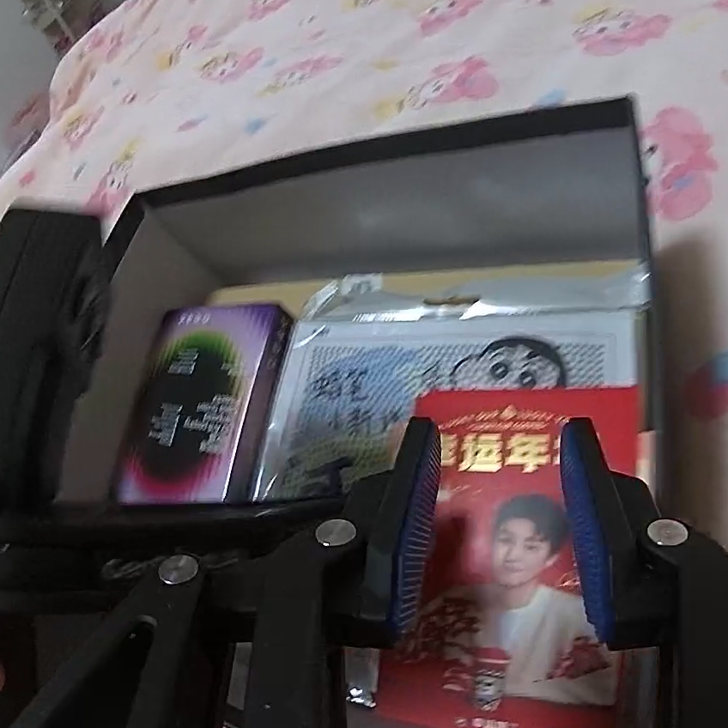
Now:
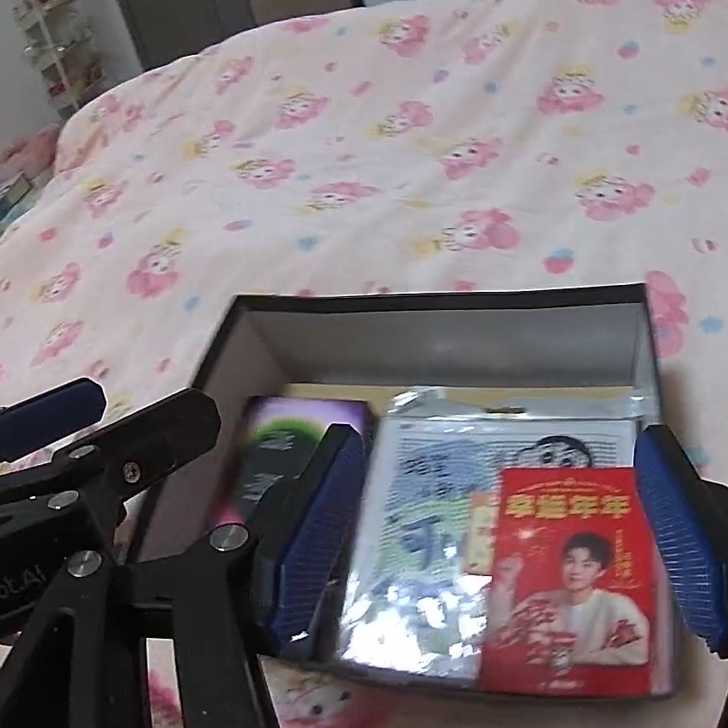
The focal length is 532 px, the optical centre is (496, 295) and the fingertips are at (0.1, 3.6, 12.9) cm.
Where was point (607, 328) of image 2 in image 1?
[589, 172]
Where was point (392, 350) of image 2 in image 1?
[319, 231]
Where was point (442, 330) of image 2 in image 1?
[369, 196]
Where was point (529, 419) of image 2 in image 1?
[484, 313]
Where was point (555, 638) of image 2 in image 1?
[481, 656]
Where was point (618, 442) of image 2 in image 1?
[609, 345]
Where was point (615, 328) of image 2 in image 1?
[600, 171]
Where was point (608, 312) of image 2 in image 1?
[585, 148]
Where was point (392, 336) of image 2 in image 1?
[315, 211]
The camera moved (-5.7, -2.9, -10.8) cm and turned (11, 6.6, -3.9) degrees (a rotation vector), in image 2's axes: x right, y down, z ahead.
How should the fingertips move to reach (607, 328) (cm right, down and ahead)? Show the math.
Match in image 1: (589, 172)
Lens distortion: small
Without the rotation = (589, 172) rotated by (-11, -6.6, 3.9) degrees = (530, 281)
Parallax in x = 530 - 607 = -77 px
Pixels from centre = 530 - 496 = 34 px
Depth = (focal length * move right - pixels from centre * move ahead) / parallax = (532 * (-5.7) - 34 * (-10.8)) / (-77) = (-3032.4 - (-367.2)) / (-77) = -2665.2 / (-77) = 34.6 cm
Right of the camera = (x - centre x) * depth / focal length = (607 - 496) * 34.6 / 532 = 7.2 cm
Down from the camera = (y - centre y) * depth / focal length = (328 - 295) * 34.6 / 532 = 2.1 cm
Offset = (right, down, depth) - fingertips = (7.2, 2.1, 34.6) - (0.1, 3.6, 12.9) = (7.1, -1.5, 21.7) cm
Between the fingers? no
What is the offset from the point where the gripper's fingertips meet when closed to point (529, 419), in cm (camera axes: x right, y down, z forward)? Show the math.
Match in image 1: (484, 313)
Lens distortion: small
Without the rotation = (484, 313) rotated by (-11, -6.6, 3.9) degrees = (416, 415)
Parallax in x = 416 - 529 = -113 px
Pixels from centre = 416 - 496 = -80 px
Depth = (focal length * move right - pixels from centre * move ahead) / parallax = (532 * (-5.7) - (-80) * (-10.8)) / (-113) = (-3032.4 - 864) / (-113) = -3896.4 / (-113) = 34.5 cm
Right of the camera ~ 2.2 cm
Down from the camera ~ 8.2 cm
Offset = (right, down, depth) - fingertips = (2.2, 8.2, 34.5) - (0.1, 3.6, 12.9) = (2.1, 4.6, 21.6) cm
Between the fingers? no
